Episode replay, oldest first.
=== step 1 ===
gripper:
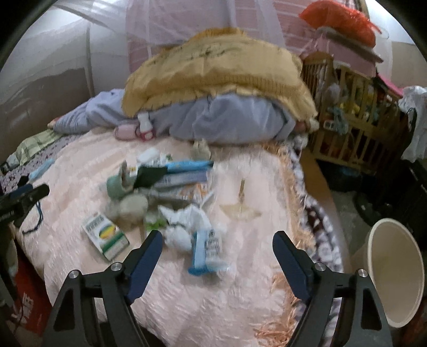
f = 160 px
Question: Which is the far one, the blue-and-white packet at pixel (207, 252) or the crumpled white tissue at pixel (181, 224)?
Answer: The crumpled white tissue.

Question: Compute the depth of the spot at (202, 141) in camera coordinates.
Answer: 40.6 cm.

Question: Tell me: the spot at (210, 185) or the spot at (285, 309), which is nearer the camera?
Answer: The spot at (285, 309).

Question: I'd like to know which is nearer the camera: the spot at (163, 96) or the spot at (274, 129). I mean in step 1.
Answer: The spot at (274, 129).

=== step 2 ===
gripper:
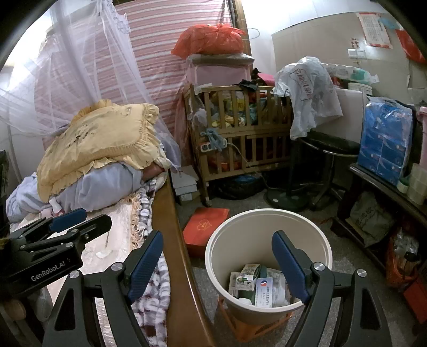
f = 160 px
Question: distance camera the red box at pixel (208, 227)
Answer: 88.5 cm.

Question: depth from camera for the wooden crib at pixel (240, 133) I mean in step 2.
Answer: 105.5 cm.

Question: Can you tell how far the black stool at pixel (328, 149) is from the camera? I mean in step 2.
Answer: 78.6 cm.

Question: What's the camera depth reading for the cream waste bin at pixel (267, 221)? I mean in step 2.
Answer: 41.4 cm.

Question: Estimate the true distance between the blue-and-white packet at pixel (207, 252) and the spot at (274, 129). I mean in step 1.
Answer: 34.7 cm.

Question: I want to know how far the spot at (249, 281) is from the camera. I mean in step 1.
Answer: 17.3 cm.

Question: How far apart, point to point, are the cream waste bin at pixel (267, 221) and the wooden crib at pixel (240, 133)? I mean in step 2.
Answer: 78.8 cm.

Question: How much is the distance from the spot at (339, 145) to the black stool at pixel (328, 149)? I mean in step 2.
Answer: 7.5 cm.

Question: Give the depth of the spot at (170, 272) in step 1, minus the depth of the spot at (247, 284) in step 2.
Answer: -18.8 cm.

